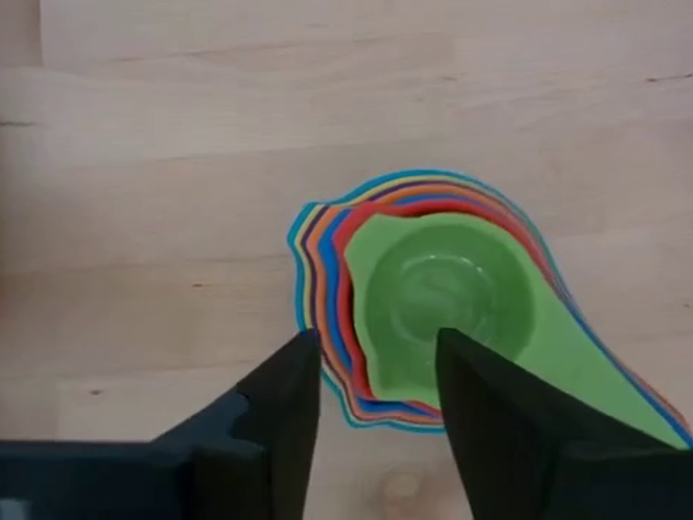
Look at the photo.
The approach-axis offset between the TCP and the measuring cups at 446,312 is 2.3 cm.
The arm's lateral step to align the jaws with the measuring cups at 446,312 is 2.2 cm right.
